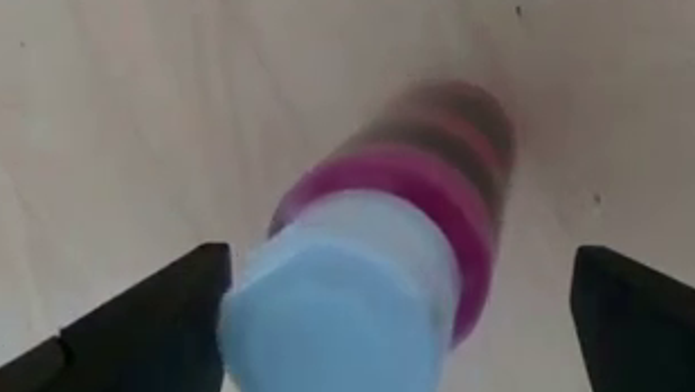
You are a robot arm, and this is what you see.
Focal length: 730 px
**Question:** From the camera's point of view, which is nearer: the spot at (491, 242) or the spot at (381, 113)?
**Answer:** The spot at (491, 242)

**Question:** How far away from the viewer does the spot at (457, 57) sit?
**Answer:** About 16.9 cm

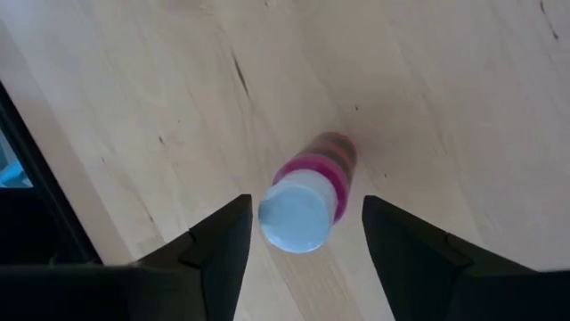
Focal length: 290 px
**Question:** How far away from the viewer does the spot at (185, 113) sit?
**Answer:** About 22.1 cm

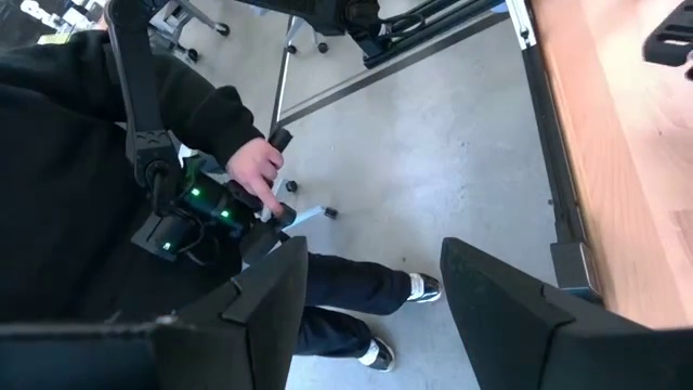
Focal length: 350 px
**Question:** How far away from the viewer does the spot at (352, 252) sit?
**Answer:** About 162.1 cm

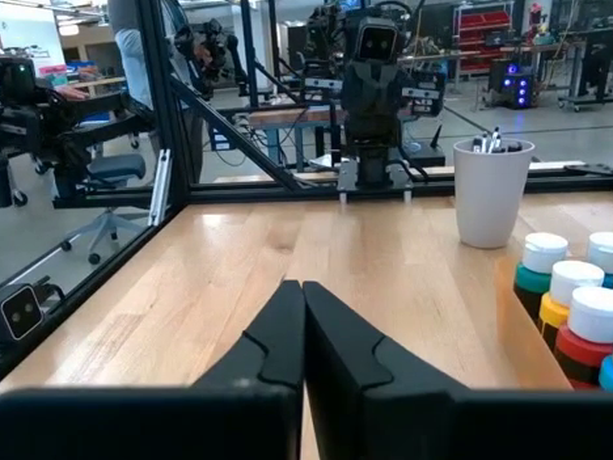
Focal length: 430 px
**Question:** How far away from the viewer does the spot at (249, 303) sit?
**Answer:** About 46.1 cm

